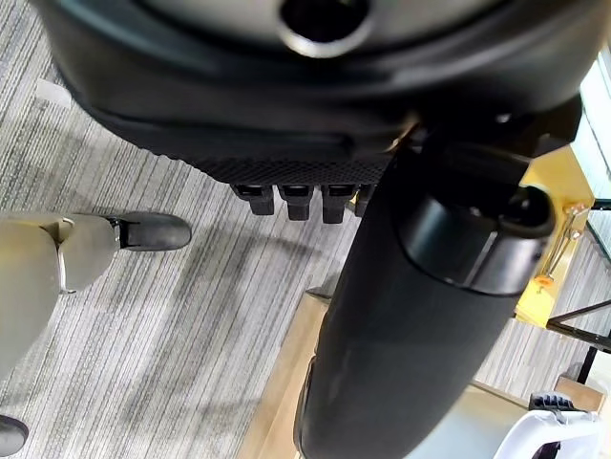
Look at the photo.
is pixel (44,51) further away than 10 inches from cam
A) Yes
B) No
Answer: A)
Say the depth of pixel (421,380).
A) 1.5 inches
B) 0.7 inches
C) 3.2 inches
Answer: C)
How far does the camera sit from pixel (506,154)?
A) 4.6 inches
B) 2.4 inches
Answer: B)
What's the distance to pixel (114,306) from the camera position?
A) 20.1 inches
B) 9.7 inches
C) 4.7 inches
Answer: A)
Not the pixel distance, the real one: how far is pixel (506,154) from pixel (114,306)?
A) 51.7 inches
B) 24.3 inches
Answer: B)
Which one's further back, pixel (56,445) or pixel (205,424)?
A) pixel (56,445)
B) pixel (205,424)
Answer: B)
